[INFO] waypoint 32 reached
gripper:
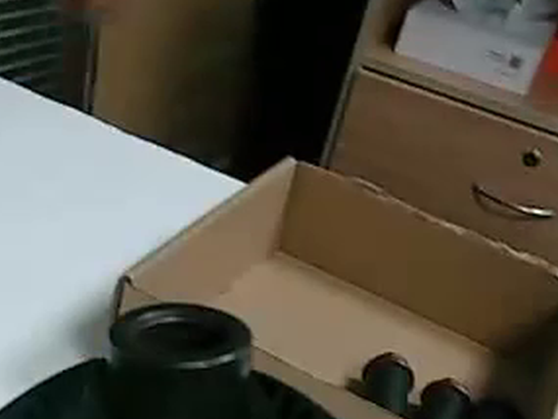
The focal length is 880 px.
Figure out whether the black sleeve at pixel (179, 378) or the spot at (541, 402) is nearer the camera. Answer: The black sleeve at pixel (179, 378)
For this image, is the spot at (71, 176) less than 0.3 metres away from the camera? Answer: No
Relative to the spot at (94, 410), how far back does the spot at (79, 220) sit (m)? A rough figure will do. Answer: 0.31 metres
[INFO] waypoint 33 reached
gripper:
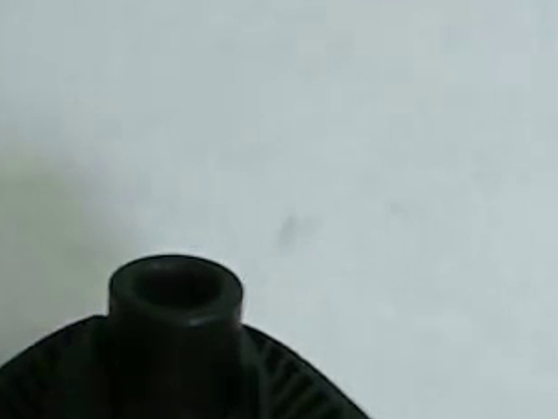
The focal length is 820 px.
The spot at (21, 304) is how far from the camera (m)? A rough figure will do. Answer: 0.16 metres
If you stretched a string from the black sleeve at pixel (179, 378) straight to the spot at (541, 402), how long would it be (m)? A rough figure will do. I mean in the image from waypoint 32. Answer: 0.26 metres
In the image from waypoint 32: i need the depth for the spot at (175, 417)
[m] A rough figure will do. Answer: 0.12 metres
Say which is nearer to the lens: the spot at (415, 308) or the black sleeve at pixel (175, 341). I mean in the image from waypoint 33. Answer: The black sleeve at pixel (175, 341)
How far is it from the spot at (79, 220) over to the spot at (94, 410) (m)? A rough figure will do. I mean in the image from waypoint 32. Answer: 0.32 metres
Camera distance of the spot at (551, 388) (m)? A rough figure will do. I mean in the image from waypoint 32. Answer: 0.34 metres
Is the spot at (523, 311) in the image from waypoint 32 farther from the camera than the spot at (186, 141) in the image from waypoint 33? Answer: Yes
